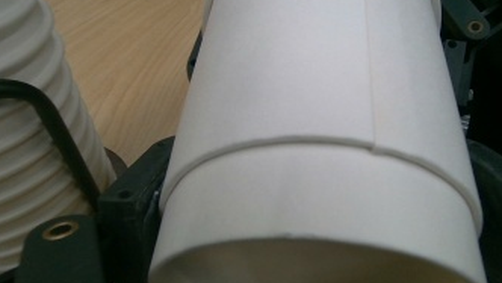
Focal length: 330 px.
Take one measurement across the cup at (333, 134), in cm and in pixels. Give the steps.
Real size ≈ 6.2 cm
Edge pixels: (176, 134), (463, 134)
Size in the image = 463 − 176 = 287 px
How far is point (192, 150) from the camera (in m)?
0.063
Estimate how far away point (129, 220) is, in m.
0.067
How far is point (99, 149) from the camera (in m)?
0.177
